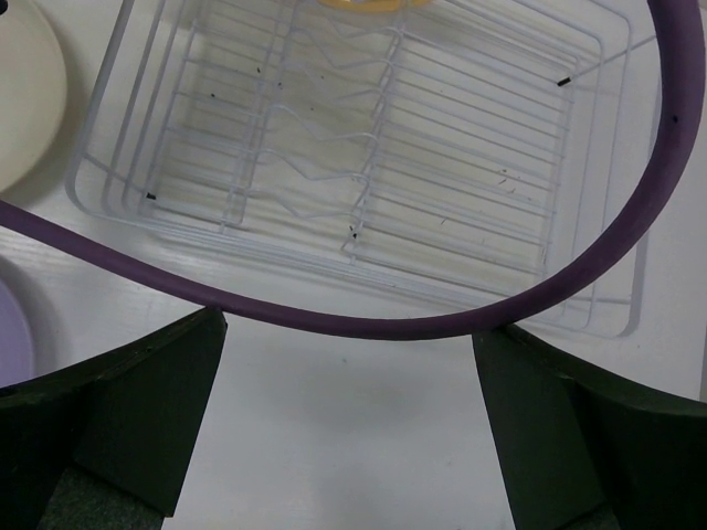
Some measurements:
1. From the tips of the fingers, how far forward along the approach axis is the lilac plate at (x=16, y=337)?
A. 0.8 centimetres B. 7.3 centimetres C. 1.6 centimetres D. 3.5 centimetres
B. 7.3 centimetres
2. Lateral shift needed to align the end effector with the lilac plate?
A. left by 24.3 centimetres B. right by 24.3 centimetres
A. left by 24.3 centimetres
